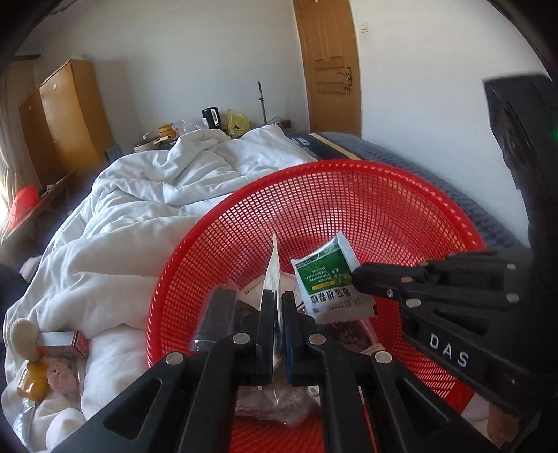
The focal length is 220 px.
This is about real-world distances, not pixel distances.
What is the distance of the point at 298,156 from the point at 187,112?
1.907 meters

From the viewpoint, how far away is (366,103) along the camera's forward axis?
1.345m

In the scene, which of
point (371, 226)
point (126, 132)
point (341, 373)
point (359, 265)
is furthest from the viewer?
point (126, 132)

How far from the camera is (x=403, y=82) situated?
0.913m

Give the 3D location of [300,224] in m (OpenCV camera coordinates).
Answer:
(0.035, -0.022, 0.307)

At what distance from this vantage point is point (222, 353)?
0.230ft

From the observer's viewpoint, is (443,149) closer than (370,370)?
No

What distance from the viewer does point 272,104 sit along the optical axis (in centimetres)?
207.2

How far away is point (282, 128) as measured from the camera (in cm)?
228.3

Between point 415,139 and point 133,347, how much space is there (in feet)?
5.262

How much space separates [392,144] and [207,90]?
1857 millimetres

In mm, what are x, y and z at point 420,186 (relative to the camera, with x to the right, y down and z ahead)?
(154, -57, 185)

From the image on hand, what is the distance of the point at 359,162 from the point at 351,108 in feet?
5.824

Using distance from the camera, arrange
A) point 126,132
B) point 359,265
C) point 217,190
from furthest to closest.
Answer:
point 126,132 > point 217,190 > point 359,265

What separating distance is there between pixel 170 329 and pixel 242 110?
237.9 centimetres

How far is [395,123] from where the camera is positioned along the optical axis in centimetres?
117.7

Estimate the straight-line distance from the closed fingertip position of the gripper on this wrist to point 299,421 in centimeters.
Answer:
12.6

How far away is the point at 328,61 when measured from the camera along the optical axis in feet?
4.778

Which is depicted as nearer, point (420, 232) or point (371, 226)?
point (420, 232)

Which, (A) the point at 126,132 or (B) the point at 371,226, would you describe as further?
(A) the point at 126,132

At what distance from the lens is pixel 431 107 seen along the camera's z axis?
824mm

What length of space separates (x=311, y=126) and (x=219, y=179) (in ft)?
7.436

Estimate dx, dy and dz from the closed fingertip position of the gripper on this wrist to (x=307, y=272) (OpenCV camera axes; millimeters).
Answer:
(26, -8, 43)

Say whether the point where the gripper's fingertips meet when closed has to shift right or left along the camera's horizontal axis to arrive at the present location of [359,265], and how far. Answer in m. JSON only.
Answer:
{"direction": "right", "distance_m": 0.060}

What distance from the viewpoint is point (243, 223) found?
0.298 metres

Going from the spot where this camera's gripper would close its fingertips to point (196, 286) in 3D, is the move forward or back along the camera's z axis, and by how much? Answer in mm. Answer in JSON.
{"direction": "forward", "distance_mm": 127}

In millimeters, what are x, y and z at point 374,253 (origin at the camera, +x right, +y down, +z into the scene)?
(132, 18, 266)
